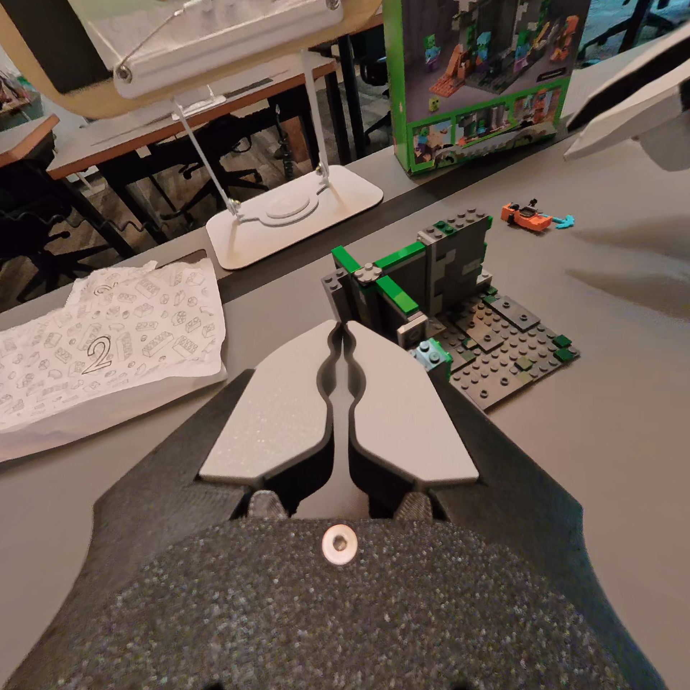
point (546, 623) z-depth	4.1 cm
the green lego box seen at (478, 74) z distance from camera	32.1 cm
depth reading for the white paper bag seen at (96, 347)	29.3 cm
